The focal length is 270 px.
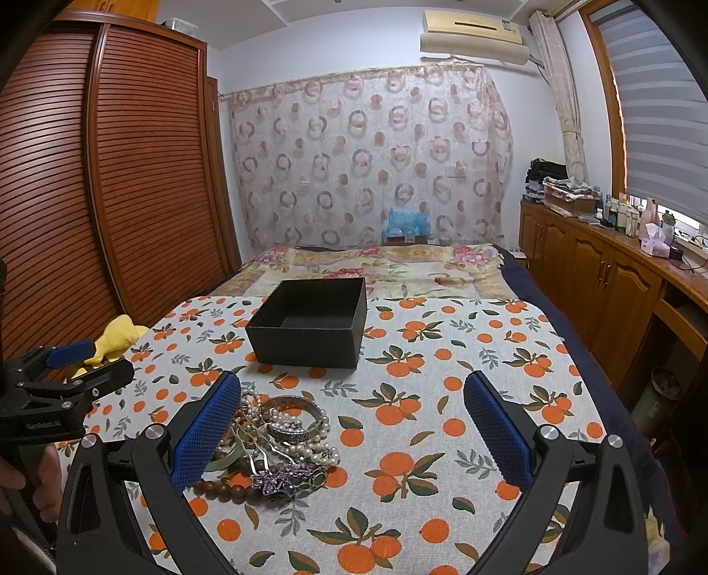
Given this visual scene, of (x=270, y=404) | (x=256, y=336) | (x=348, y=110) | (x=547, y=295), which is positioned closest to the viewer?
(x=270, y=404)

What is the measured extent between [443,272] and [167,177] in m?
1.345

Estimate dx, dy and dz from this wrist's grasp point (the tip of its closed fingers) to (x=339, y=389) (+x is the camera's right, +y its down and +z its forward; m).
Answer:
(-0.015, 0.061, 0.153)

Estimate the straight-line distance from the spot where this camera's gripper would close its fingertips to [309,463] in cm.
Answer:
12.4

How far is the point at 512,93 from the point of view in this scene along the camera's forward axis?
4.692 ft

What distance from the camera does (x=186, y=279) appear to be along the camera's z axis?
1100mm

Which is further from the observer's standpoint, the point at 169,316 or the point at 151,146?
the point at 151,146

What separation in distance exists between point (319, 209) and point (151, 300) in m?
1.591

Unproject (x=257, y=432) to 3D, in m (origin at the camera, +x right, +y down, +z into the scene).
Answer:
(-0.091, 0.129, 0.228)

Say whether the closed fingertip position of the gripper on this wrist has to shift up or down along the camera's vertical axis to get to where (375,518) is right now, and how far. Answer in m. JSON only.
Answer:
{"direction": "down", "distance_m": 0.127}

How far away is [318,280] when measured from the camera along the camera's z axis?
399mm

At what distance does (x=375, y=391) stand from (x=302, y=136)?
2192mm

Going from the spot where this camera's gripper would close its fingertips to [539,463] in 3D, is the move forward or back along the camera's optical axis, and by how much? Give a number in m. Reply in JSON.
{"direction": "back", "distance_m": 0.078}

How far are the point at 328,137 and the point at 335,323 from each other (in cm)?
199.2

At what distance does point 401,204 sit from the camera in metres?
2.075

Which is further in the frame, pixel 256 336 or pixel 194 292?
pixel 194 292

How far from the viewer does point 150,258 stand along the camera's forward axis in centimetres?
86.6

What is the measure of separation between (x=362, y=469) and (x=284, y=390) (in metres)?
0.128

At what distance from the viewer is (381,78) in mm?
1597

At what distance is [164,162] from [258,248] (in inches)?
60.95

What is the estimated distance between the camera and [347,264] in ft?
4.665

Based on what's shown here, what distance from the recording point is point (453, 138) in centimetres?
173.2

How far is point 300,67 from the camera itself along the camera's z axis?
5.335 ft

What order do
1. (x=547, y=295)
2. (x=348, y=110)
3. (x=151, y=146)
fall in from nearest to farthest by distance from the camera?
(x=151, y=146), (x=547, y=295), (x=348, y=110)

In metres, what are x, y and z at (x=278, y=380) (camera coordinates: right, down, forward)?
(-0.086, 0.095, 0.300)

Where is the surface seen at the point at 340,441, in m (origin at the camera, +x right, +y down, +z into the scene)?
(-0.011, 0.129, 0.223)

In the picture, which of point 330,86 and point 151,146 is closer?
point 151,146
